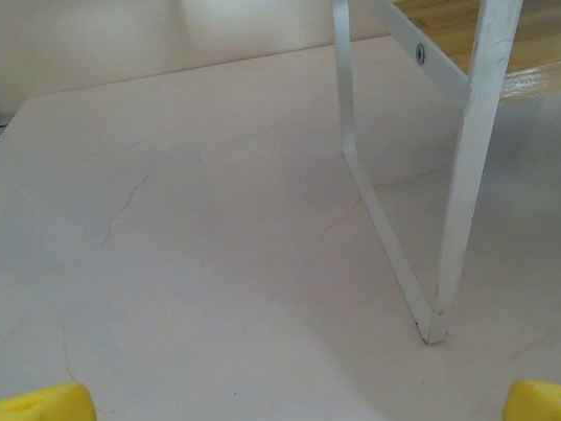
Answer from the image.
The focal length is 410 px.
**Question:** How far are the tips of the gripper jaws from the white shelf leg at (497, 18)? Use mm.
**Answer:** 117 mm in a straight line.

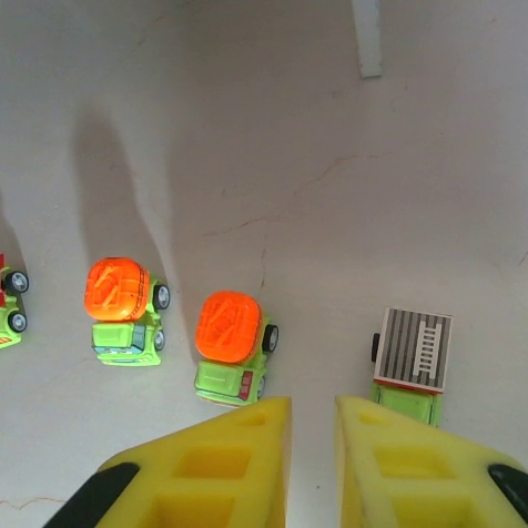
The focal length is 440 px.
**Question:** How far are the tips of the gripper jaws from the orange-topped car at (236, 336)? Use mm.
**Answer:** 91 mm in a straight line.

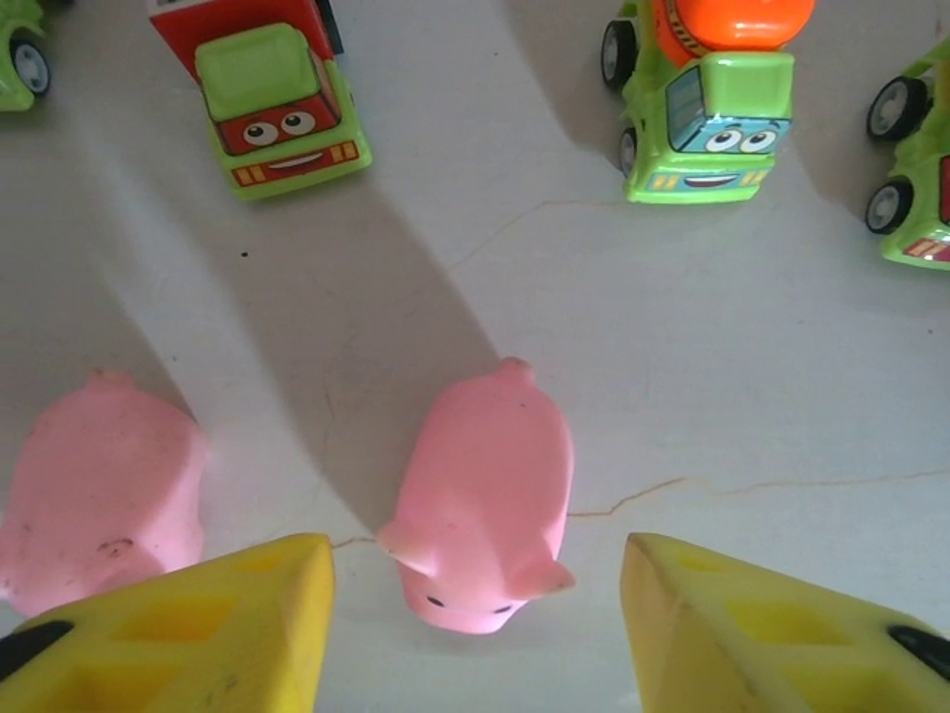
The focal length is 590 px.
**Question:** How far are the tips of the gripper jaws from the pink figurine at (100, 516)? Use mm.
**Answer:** 63 mm in a straight line.

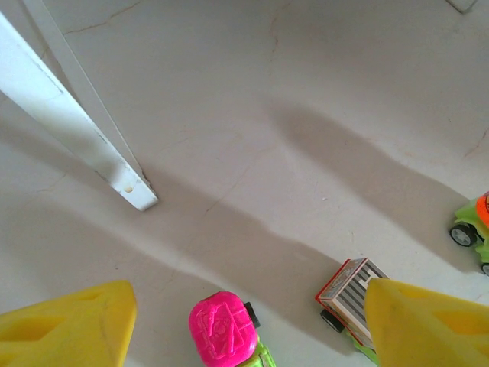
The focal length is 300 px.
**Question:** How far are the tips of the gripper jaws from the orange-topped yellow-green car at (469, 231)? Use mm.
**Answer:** 141 mm in a straight line.

